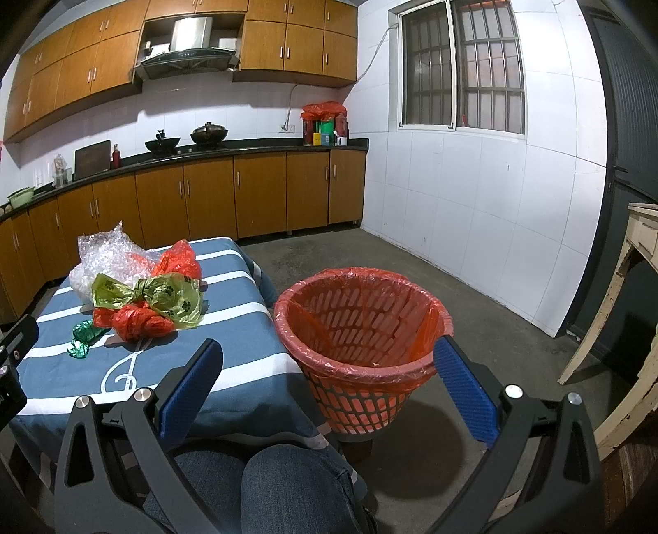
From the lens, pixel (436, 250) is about 167.5 cm away.
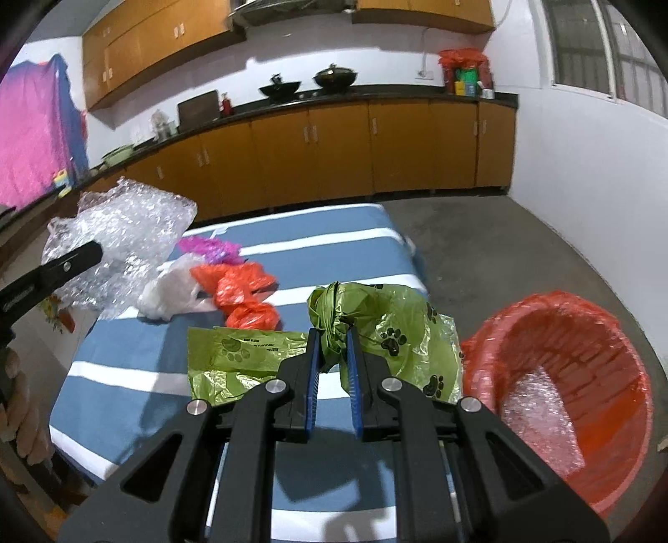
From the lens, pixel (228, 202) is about 170.2 cm away.
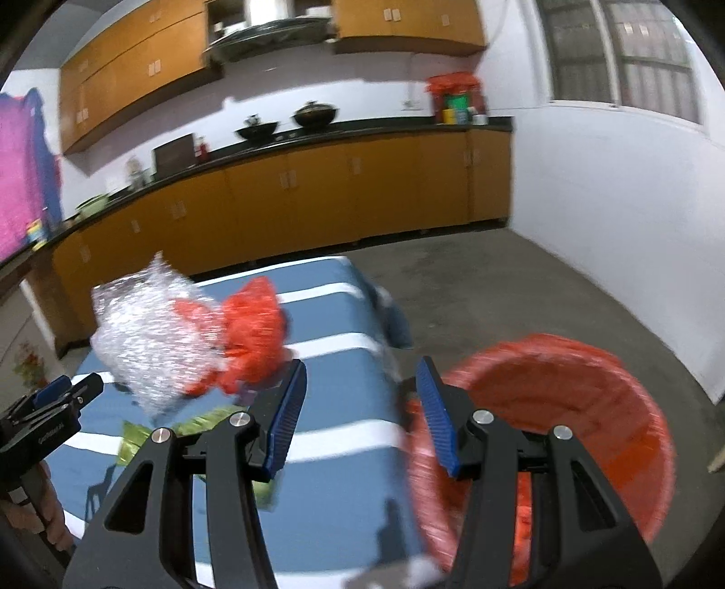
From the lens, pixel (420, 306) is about 121.9 cm away.
